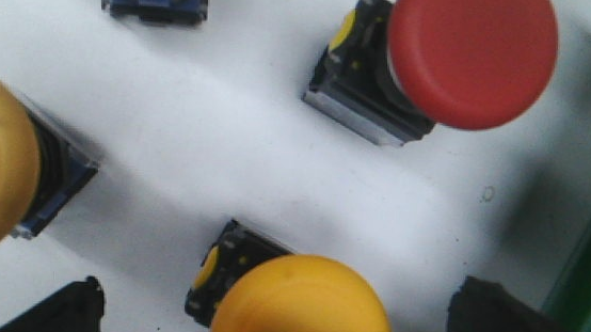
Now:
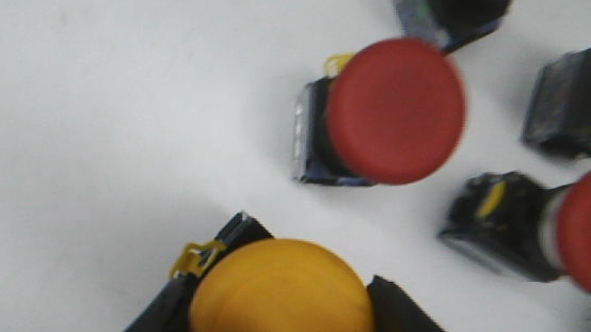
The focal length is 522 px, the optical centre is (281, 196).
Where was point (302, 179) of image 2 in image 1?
[106, 7]
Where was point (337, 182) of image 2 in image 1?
[152, 10]
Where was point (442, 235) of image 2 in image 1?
[305, 94]
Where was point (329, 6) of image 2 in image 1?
out of view
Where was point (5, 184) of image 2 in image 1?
out of view
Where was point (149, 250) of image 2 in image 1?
out of view
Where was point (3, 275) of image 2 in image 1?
out of view
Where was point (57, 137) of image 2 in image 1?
out of view
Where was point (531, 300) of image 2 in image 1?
[417, 176]
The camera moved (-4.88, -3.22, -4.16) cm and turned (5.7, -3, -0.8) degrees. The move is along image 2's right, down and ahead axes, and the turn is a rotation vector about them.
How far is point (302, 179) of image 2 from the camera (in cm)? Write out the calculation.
Same point in image 1: (106, 7)
Lens distortion: small
Without the rotation = (106, 7) rotated by (-5.7, 3, 0.8) degrees = (143, 64)
Disparity in x = 143 − 302 = -159 px
Pixels from centre = 143 − 281 = -138 px
Depth = (focal length × move right − pixels from centre × move ahead) ÷ disparity = (522 × (-4.88) − (-138) × (-4.16)) ÷ (-159) = (-2547.36 − 574.08) ÷ (-159) = -3121.44 ÷ (-159) = 19.6 cm
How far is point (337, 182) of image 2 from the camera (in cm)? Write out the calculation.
Same point in image 1: (152, 10)
Lens distortion: small
Without the rotation = (152, 10) rotated by (-5.7, 3, 0.8) degrees = (186, 67)
Disparity in x = 186 − 337 = -151 px
Pixels from centre = 186 − 281 = -95 px
Depth = (focal length × move right − pixels from centre × move ahead) ÷ disparity = (522 × (-4.88) − (-95) × (-4.16)) ÷ (-151) = (-2547.36 − 395.2) ÷ (-151) = -2942.56 ÷ (-151) = 19.5 cm
